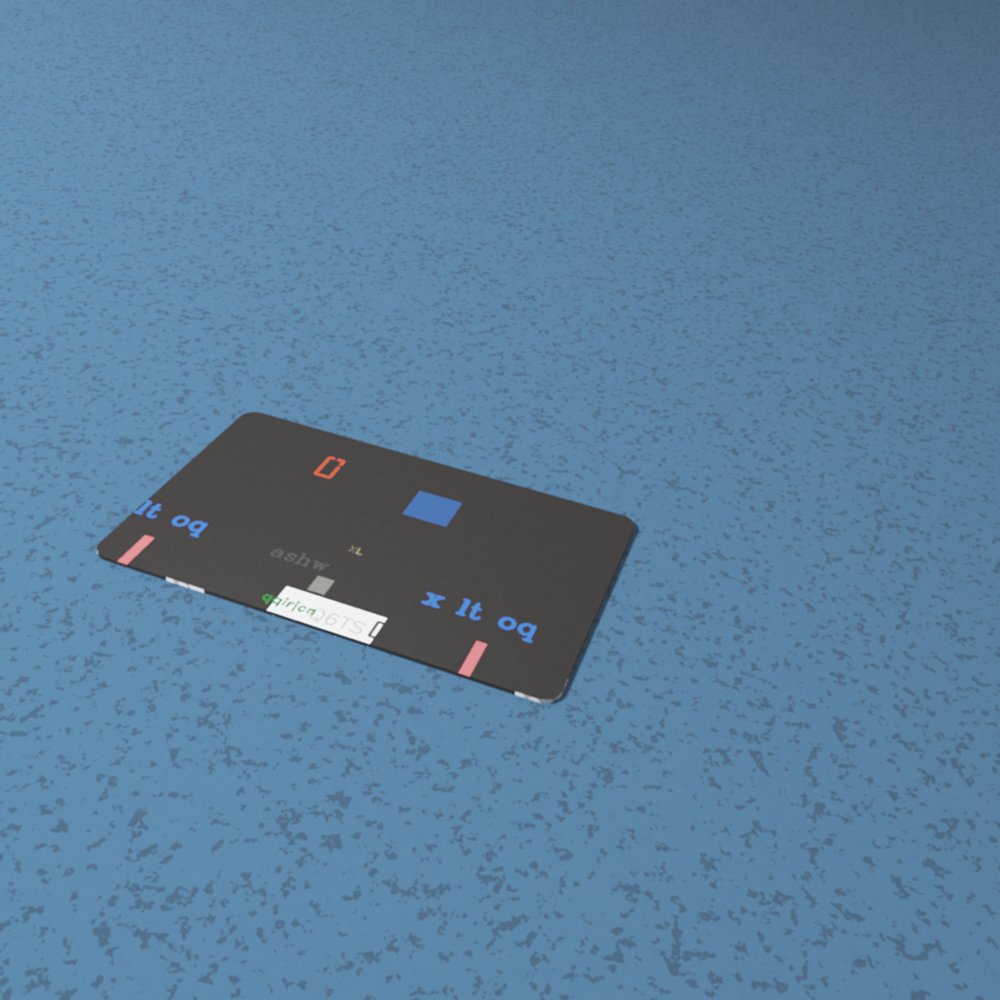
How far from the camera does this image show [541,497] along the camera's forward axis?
21.9cm

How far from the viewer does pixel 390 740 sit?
16.6 centimetres

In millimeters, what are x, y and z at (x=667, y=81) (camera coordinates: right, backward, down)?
(73, -483, -183)

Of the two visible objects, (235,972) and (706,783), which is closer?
(235,972)

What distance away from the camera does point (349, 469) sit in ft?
0.723

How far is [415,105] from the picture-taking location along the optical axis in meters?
0.421

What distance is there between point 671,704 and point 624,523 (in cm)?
4.7

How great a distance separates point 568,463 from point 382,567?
53mm

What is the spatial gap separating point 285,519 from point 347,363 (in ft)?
0.204

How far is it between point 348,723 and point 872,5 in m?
0.649

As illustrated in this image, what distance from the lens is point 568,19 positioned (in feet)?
1.842

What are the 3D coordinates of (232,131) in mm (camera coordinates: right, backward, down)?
(-92, -378, -126)

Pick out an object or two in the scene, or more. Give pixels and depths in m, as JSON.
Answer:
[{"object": "card", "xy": [383, 551], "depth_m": 0.200}]

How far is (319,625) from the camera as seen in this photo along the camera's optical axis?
0.183 meters

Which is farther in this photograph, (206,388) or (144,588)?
(206,388)

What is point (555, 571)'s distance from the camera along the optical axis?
0.657 feet

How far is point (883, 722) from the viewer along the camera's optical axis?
0.178 m

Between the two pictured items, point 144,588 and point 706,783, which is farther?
point 144,588
